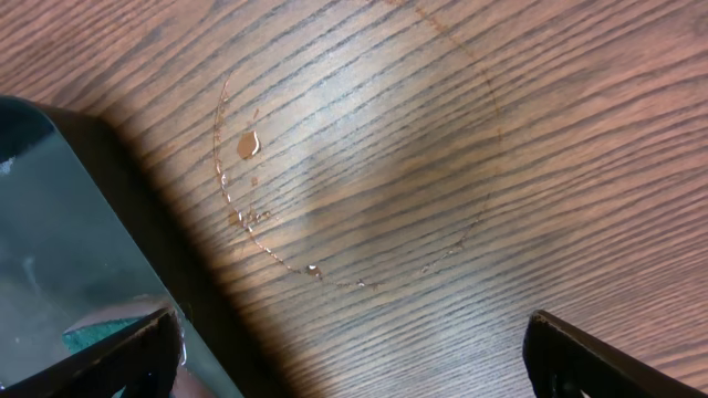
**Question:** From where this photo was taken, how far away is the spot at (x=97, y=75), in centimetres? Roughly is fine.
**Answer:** 19 centimetres

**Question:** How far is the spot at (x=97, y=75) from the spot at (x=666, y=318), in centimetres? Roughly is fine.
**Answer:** 34 centimetres

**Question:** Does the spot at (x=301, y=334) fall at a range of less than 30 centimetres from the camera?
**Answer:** yes

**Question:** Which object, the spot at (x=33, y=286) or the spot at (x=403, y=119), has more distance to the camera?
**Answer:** the spot at (x=33, y=286)

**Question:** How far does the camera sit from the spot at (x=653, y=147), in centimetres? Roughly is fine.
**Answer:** 18 centimetres

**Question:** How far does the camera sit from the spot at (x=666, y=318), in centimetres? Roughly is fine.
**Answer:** 20 centimetres

